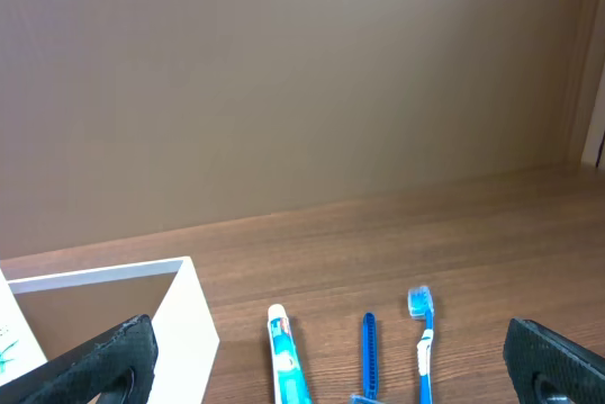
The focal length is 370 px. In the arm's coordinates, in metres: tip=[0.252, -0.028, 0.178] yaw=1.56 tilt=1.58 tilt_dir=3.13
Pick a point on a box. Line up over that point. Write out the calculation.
Box: pixel (74, 303)
Going straight down, the gripper lands: below the image
Offset right in the image ~ -0.255 m
Offset up in the image ~ 0.184 m
Image right, in the arm's axes = (cos(yaw), sin(yaw)) = (cos(1.56), sin(1.56)) = (0.011, 1.000)
Image up, in the arm's axes = (-sin(yaw), cos(yaw)) = (-1.000, 0.011)
Move = offset right * image right + offset up * image up = -0.255 * (0.011, 1.000) + 0.184 * (-1.000, 0.011) = (-0.187, -0.253) m
New position = tip + move = (0.252, -0.028) + (-0.187, -0.253) = (0.065, -0.281) m
Distance to move = sqrt((-0.187)**2 + (-0.253)**2) = 0.315 m
Lined up already (within 0.02 m)? 0.315 >= 0.02, so no
